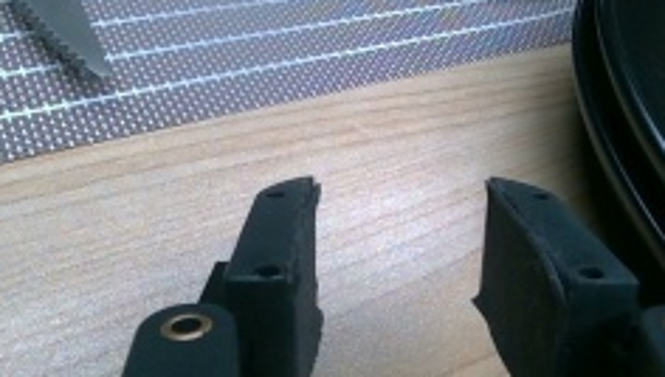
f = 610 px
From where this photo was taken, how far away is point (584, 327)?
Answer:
It's roughly 7.1 cm from the lens.
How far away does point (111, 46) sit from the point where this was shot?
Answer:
That's 15.0 cm.
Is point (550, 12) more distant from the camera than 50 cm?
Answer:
No.
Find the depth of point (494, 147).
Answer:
I'd say 16.1 cm.
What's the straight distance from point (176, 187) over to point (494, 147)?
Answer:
Approximately 8.3 cm.
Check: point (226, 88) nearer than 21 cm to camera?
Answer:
Yes.
